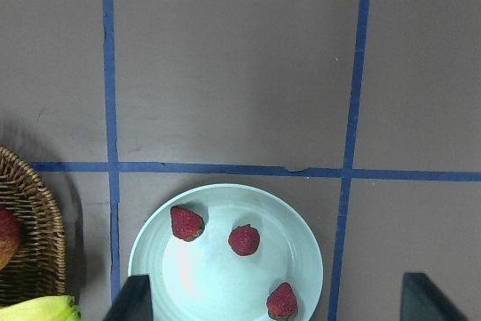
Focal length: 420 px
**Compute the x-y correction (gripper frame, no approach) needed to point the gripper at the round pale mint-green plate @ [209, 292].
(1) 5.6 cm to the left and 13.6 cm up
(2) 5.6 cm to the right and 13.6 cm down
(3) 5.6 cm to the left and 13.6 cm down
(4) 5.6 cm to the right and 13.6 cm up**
(3) 5.6 cm to the left and 13.6 cm down

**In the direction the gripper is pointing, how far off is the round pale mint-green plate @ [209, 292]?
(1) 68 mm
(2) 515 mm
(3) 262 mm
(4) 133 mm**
(3) 262 mm

